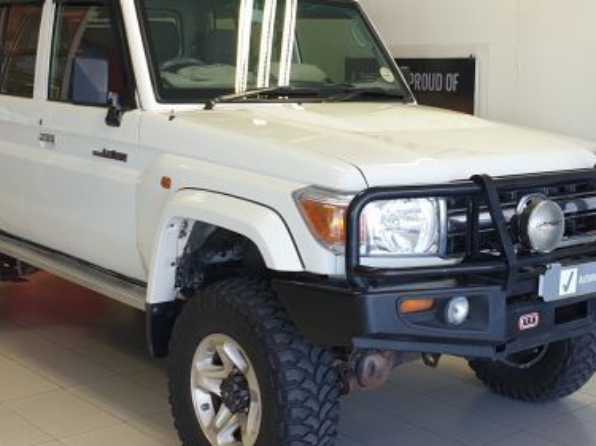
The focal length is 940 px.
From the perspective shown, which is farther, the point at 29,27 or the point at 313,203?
the point at 29,27

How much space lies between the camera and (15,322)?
219 inches

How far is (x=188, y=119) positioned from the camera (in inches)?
137

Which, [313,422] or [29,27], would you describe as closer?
[313,422]

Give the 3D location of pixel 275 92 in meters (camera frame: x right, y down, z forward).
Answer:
(-0.09, -0.53, 3.83)

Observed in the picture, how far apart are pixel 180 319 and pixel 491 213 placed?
1217 millimetres

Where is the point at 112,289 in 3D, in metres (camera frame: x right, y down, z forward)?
(-0.74, 0.27, 3.88)

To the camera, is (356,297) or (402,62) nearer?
(356,297)

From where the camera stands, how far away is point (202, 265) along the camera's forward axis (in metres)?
3.54

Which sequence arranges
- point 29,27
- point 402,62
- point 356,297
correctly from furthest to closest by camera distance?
point 402,62
point 29,27
point 356,297

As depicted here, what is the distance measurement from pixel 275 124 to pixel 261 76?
0.61 metres

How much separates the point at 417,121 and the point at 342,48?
820 mm

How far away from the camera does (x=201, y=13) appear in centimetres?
391

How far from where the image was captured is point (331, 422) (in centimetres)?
311

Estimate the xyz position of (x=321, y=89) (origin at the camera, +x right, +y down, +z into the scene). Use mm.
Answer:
(102, -562, 3955)

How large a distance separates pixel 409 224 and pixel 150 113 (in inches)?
48.7

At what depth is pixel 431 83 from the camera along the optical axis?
17.8 ft

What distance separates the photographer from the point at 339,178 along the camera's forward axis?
279 cm

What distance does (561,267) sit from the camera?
296 cm

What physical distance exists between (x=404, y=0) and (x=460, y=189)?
3.03 metres

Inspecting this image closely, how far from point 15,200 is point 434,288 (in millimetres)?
2484

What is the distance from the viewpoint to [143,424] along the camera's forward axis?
13.3 ft

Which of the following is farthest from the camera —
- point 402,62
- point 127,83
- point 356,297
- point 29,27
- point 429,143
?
point 402,62
